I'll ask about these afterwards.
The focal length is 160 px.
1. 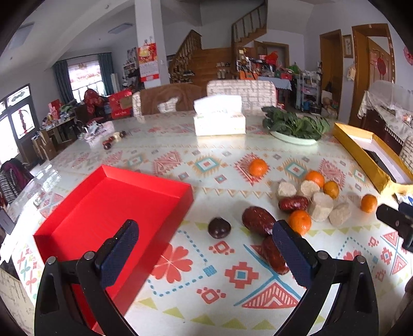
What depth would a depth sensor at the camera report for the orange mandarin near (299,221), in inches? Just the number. 6.4
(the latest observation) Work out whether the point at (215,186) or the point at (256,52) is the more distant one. point at (256,52)
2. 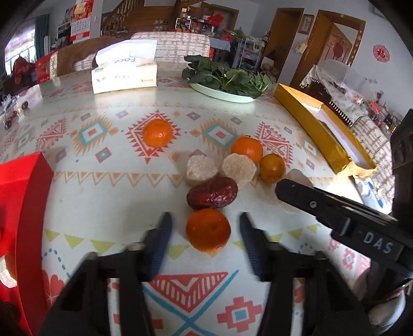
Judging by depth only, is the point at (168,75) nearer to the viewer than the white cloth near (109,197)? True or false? false
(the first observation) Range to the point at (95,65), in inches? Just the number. 161.3
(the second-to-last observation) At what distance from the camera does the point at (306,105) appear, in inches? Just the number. 116.7
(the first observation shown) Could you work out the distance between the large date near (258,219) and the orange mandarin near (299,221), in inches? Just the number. 2.1
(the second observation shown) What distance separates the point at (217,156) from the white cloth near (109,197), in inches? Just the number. 5.0
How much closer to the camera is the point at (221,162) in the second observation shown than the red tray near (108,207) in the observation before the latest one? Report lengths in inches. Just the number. 2.3
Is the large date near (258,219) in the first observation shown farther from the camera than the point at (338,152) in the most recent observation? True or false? false
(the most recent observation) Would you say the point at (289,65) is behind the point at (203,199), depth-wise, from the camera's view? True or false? true
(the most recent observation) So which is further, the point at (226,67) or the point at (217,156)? point at (226,67)
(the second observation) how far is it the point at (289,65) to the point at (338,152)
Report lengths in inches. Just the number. 117.4
